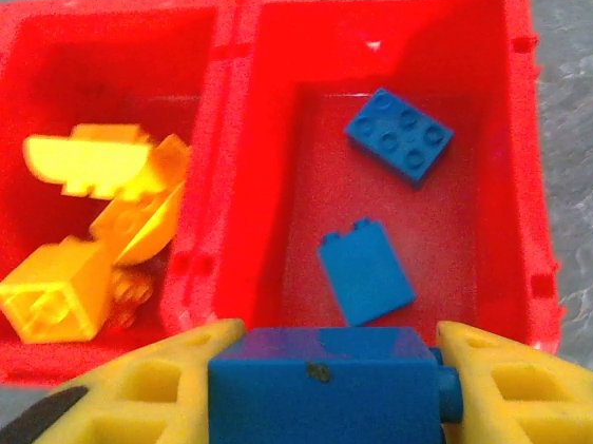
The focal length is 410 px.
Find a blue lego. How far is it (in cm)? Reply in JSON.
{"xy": [390, 129], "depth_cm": 21.2}
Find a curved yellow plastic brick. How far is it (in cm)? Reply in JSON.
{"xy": [55, 297], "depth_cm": 17.2}
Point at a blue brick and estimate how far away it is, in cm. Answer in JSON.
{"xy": [341, 386], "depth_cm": 6.8}
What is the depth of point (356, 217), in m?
0.22
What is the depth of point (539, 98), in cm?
23.0
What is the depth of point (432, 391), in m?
0.07
